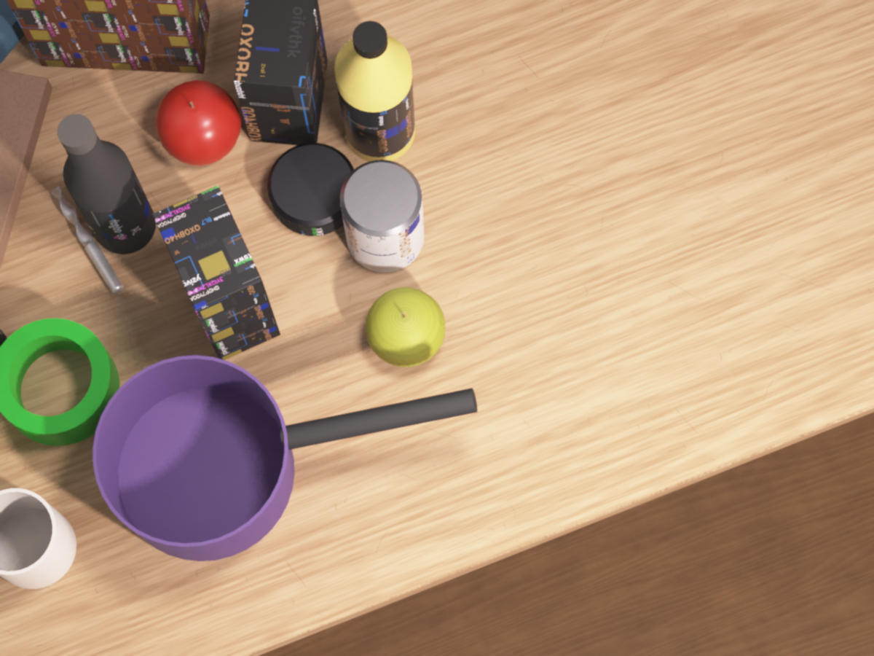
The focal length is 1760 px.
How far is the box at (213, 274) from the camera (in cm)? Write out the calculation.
True span ≈ 6.2 cm
Edge pixels: (185, 288), (251, 258)
Apparent span = √((251 − 185)² + (288 − 258)²) = 72 px
Depth = focal length × true span ÷ apparent span = 1760 × 6.2 ÷ 72 = 151.6 cm
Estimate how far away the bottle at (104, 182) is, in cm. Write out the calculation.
True span ≈ 5.8 cm
Edge pixels: (73, 198), (132, 168)
Apparent span = √((132 − 73)² + (198 − 168)²) = 66 px
Depth = focal length × true span ÷ apparent span = 1760 × 5.8 ÷ 66 = 154.7 cm
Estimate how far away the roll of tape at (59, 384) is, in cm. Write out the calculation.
True span ≈ 11.6 cm
Edge pixels: (59, 318), (59, 445)
Apparent span = 445 − 318 = 127 px
Depth = focal length × true span ÷ apparent span = 1760 × 11.6 ÷ 127 = 160.8 cm
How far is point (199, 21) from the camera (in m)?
1.695
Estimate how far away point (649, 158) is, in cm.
170.8
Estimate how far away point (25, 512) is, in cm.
161.2
